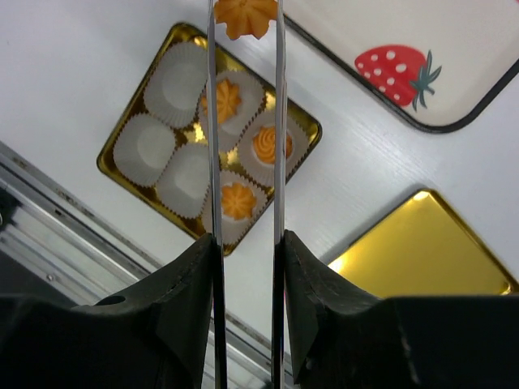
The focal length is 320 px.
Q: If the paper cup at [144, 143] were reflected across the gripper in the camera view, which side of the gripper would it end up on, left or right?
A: right
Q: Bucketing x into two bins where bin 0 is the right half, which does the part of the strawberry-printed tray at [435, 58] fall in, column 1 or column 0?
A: column 0
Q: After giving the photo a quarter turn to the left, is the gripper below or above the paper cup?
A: above
